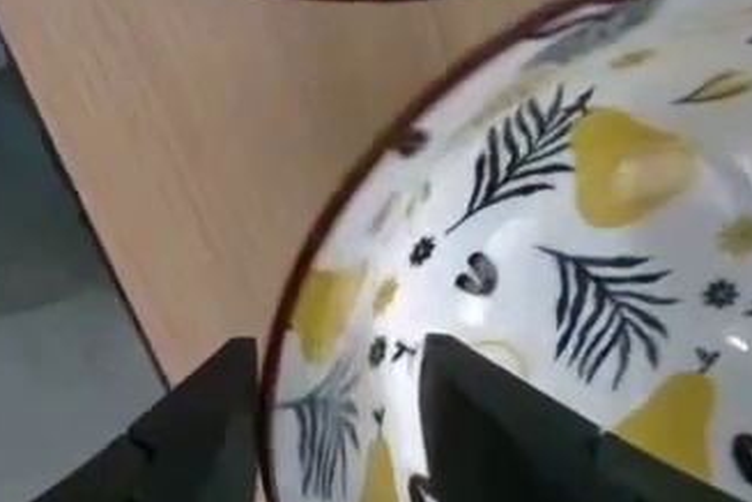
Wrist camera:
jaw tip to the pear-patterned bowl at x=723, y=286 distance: 7.3 cm
